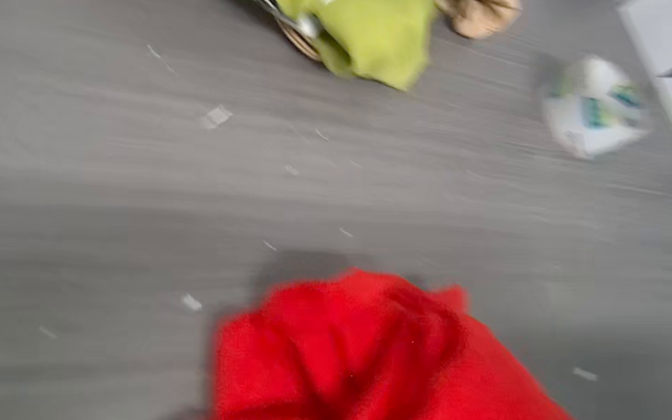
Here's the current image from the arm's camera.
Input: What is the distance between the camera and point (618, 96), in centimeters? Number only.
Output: 56.3
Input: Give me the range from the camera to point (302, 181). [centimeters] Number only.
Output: 31.8
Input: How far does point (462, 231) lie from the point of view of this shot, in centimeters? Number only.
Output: 39.1
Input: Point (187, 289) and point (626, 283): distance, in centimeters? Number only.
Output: 41.7
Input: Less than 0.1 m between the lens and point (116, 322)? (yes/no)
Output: no
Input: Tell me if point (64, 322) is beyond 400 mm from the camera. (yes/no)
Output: no
